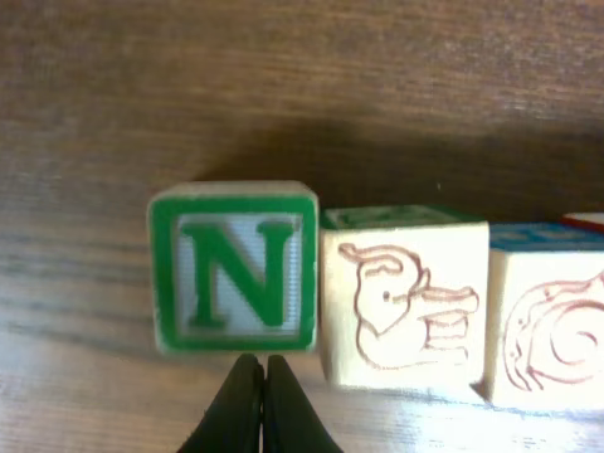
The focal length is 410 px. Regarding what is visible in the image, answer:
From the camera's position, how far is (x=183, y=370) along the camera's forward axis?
4.19 inches

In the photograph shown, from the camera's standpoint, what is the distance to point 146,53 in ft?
0.309

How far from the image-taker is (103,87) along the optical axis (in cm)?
9.4

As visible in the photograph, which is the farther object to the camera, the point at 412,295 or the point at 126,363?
the point at 126,363

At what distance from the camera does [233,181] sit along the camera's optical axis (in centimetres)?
10.0

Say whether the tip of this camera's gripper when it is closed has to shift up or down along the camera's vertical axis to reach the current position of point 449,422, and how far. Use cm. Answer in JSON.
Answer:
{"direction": "down", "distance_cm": 1.8}

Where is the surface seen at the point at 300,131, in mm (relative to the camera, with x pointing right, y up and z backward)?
(-1, 23, -100)

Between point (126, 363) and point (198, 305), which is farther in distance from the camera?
point (126, 363)

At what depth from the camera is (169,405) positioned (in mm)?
108

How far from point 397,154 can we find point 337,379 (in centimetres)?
5.5

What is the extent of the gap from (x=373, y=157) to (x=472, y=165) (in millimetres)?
25

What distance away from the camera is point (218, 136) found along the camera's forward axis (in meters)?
0.098

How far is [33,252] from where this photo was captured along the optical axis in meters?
0.099

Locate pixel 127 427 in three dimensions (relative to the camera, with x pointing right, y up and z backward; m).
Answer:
(-0.048, -0.055, -0.108)

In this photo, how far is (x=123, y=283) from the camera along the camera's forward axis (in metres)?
0.102

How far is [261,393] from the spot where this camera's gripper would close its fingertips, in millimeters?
17

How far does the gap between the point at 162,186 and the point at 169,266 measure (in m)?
0.035

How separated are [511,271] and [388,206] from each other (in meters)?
0.034

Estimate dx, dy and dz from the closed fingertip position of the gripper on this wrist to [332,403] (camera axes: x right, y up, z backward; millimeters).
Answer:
(18, -13, -17)

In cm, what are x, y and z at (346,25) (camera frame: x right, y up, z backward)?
(1.0, 4.7, -9.7)

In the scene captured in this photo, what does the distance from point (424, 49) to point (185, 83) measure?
2.27 inches

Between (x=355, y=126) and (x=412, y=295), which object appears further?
(x=355, y=126)

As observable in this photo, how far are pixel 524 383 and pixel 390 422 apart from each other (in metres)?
0.044

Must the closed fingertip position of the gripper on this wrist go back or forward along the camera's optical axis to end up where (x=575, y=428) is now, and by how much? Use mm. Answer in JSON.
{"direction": "forward", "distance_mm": 23}

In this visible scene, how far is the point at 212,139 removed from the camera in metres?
0.098
